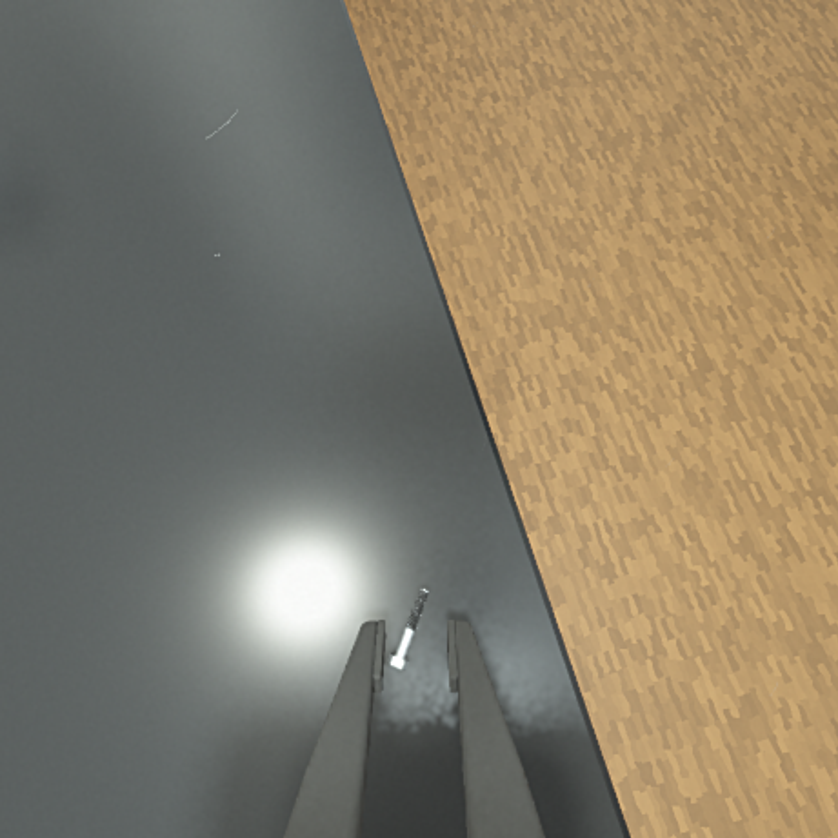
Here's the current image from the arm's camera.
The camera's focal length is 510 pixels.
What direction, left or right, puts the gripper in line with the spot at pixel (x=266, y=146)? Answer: left
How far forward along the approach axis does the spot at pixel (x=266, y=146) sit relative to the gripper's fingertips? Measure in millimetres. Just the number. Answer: 126
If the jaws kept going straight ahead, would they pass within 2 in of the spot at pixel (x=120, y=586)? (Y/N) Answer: N
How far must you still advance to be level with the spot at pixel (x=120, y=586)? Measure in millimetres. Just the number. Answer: 13
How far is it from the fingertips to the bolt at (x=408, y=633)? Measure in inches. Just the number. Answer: 0.1
